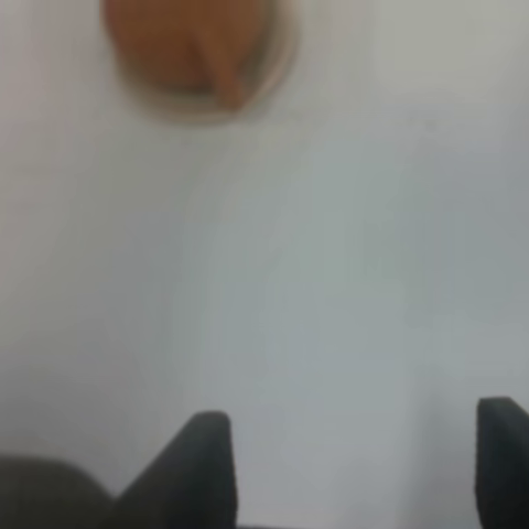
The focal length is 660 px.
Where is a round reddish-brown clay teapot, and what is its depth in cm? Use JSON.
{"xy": [185, 44], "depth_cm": 35.0}
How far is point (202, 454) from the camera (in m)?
0.10
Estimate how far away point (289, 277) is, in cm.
35.3
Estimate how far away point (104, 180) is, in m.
0.39
